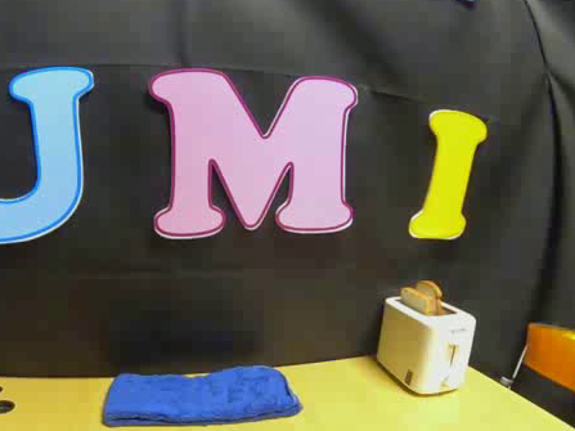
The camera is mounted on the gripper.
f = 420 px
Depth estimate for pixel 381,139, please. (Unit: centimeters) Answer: Roughly 72.6cm
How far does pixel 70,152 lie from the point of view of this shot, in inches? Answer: Roughly 20.9in
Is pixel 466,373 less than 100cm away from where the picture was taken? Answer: Yes
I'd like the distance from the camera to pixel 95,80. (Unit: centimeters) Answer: Roughly 54.2cm
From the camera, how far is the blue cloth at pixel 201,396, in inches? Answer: Roughly 23.5in
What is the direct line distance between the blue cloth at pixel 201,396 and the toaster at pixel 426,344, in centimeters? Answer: Roughly 40.7cm
